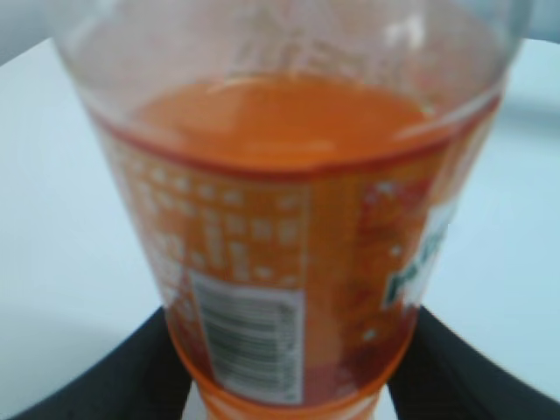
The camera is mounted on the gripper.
Q1. Out of the spot at pixel (x=489, y=159) and the spot at pixel (x=461, y=269), which one is the farther away?
A1. spot at pixel (x=489, y=159)

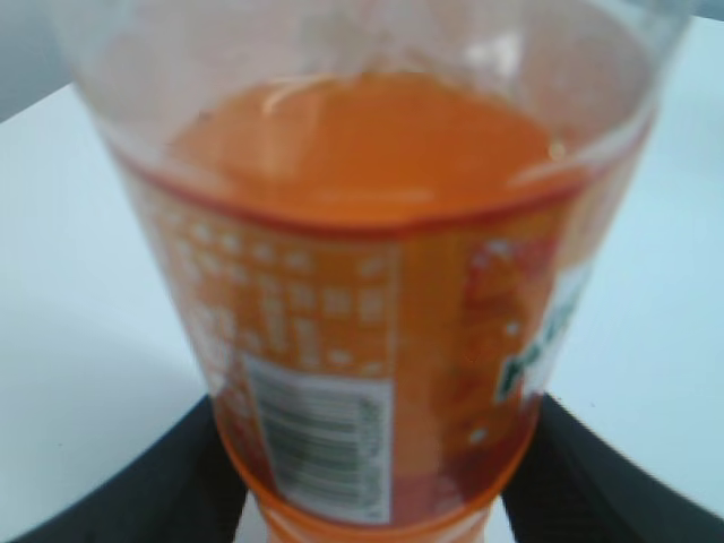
Q2. Out of the spot at pixel (x=54, y=399) and the spot at pixel (x=102, y=272), which one is the farther away?
A2. spot at pixel (x=102, y=272)

